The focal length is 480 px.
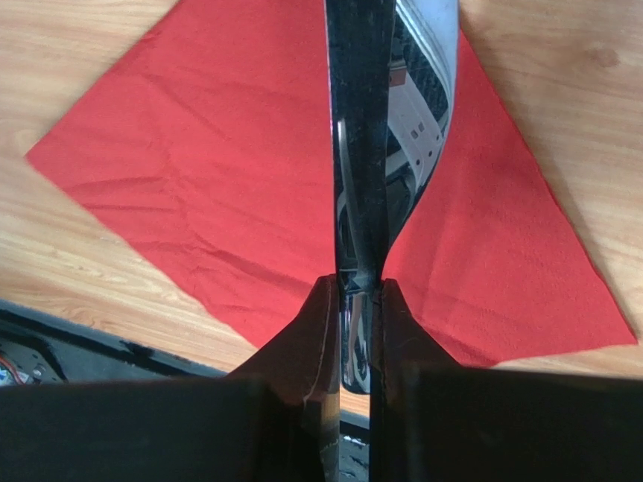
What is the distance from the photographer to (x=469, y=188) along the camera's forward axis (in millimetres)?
165

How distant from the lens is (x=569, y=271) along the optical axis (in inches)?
6.89

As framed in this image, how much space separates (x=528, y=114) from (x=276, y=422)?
131mm

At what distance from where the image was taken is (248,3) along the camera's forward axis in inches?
5.85

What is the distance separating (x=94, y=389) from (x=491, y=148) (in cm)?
14.3

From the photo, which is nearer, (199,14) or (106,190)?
(199,14)

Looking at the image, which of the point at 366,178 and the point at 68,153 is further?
the point at 68,153

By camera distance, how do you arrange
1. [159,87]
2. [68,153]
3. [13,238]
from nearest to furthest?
[159,87], [68,153], [13,238]

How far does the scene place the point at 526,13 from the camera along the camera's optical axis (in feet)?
0.402

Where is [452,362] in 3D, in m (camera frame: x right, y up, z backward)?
(0.024, -0.022, -0.085)

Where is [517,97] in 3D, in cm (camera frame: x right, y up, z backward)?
(5.9, 4.3, -13.9)

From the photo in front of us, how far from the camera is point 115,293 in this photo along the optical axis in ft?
1.072

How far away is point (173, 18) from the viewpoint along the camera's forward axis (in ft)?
0.533

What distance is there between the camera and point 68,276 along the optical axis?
332mm

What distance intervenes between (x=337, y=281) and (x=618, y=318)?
12.6cm

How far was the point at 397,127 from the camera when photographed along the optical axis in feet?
0.324

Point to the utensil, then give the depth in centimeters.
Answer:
[387, 100], 9.0 centimeters

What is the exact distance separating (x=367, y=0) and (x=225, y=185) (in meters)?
0.140
